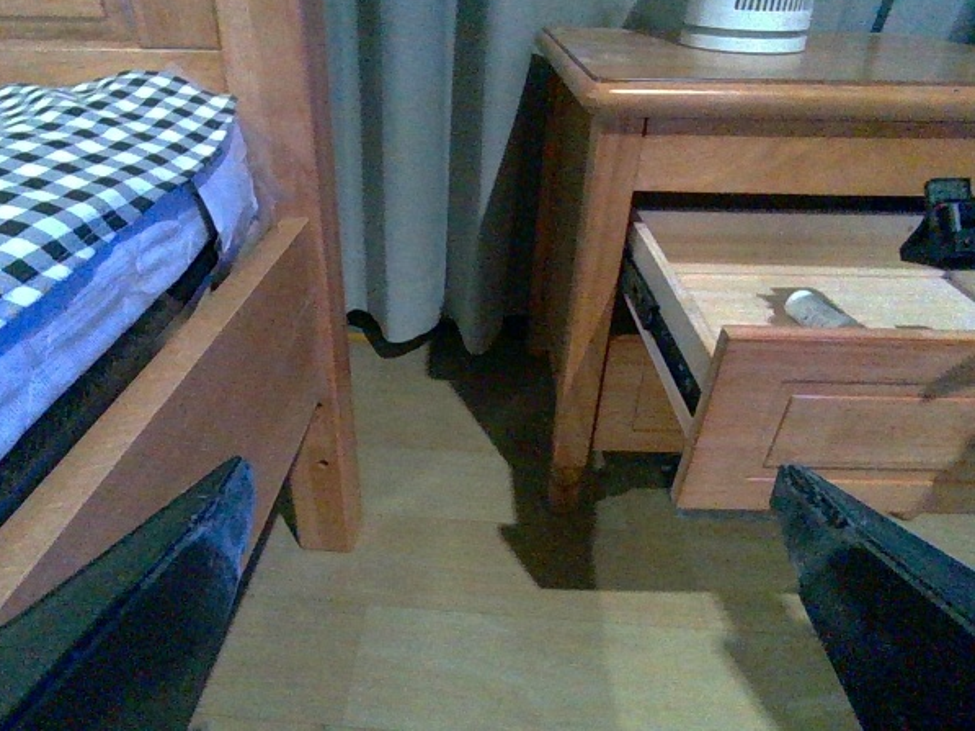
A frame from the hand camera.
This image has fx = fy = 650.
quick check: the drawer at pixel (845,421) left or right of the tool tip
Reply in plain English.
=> Should be right.
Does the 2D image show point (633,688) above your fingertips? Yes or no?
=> No.
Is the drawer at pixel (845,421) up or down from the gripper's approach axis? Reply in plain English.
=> Move the gripper down.
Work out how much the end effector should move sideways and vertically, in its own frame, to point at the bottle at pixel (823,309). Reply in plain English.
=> You'd move 24.6 cm right and 12.9 cm down.
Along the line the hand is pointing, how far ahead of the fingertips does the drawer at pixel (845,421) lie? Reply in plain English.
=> 18.2 cm.
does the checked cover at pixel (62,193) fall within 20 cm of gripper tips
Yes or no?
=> No
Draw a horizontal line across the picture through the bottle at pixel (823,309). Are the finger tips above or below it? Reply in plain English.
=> The finger tips appear below the bottle at pixel (823,309) in the picture.
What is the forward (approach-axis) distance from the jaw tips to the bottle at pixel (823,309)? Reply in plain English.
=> About 32.0 cm, forward only.
